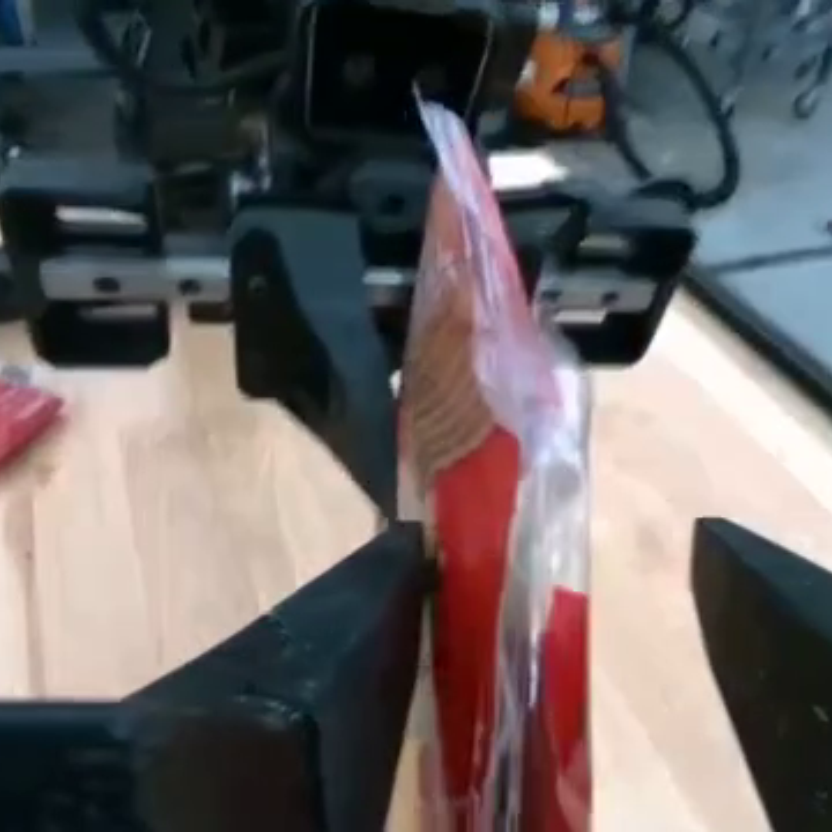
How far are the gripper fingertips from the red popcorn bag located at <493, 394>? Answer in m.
approximately 0.03 meters
